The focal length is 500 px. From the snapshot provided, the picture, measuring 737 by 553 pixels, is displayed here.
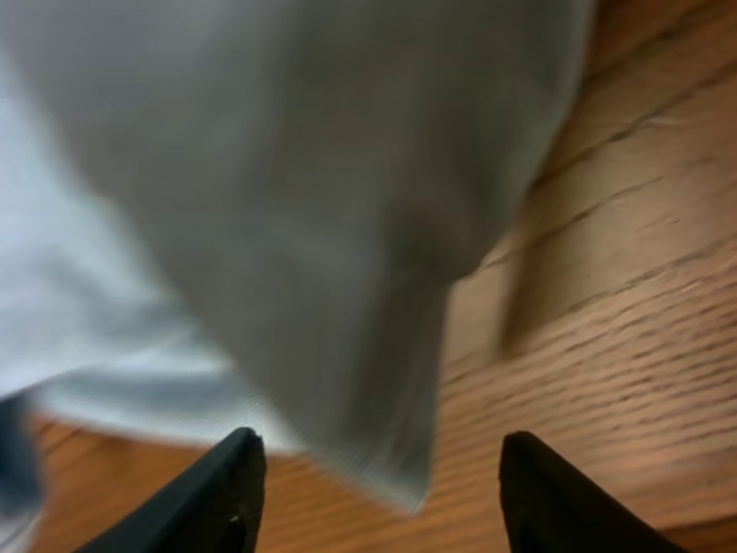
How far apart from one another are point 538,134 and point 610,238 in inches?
0.98

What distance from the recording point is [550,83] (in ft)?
0.241

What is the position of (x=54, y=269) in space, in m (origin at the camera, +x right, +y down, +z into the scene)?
(-0.069, -0.002, 0.110)

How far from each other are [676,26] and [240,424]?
11.6cm

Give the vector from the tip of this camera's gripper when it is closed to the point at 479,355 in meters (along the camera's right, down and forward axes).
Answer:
(0.022, -0.017, 0.013)

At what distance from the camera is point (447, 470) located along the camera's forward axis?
0.131 meters

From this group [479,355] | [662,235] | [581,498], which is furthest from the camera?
[479,355]

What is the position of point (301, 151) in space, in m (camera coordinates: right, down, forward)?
(-0.011, -0.020, 0.080)

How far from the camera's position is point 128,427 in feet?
0.406

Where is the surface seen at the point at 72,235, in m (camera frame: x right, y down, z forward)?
(-0.062, -0.009, 0.105)

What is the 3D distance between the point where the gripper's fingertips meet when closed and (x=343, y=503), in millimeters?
62

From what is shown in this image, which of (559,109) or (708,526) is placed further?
(708,526)

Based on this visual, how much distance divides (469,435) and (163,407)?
0.246ft

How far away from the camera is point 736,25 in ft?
0.222

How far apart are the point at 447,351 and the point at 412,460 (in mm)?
34

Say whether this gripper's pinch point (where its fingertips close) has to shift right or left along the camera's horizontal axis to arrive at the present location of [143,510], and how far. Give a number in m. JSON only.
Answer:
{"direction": "left", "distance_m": 0.031}

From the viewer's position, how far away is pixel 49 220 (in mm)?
104

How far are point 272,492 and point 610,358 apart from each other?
0.104 metres

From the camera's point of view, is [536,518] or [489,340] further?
[489,340]

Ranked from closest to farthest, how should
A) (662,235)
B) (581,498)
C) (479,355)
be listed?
1. (581,498)
2. (662,235)
3. (479,355)

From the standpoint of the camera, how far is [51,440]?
153 mm

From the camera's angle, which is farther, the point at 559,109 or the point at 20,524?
the point at 20,524

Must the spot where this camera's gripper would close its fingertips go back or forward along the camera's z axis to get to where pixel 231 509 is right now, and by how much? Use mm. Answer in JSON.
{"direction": "back", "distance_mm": 17}

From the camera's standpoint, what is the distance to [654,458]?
0.379ft

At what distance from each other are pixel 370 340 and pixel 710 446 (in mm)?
90

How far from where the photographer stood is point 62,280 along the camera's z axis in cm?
11.0

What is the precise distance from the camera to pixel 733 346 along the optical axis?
0.096 meters
